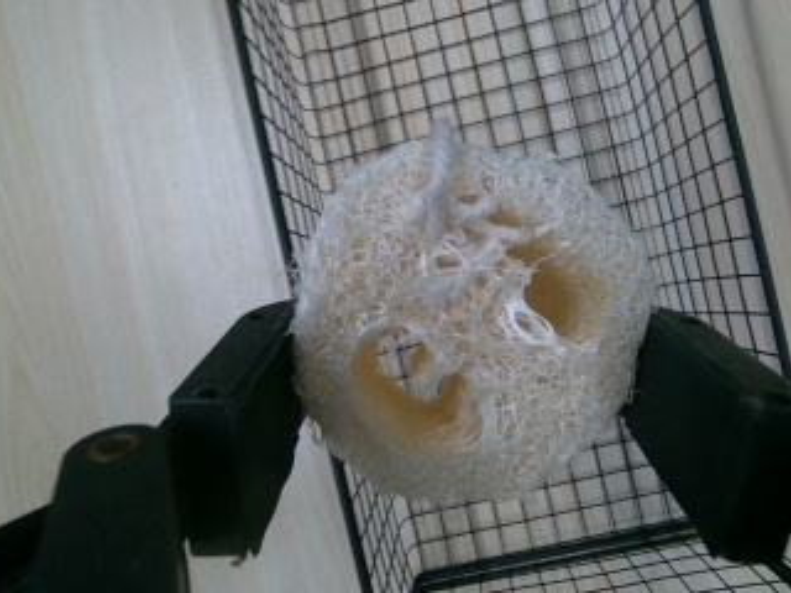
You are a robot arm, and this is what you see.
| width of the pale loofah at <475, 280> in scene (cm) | 5.3 |
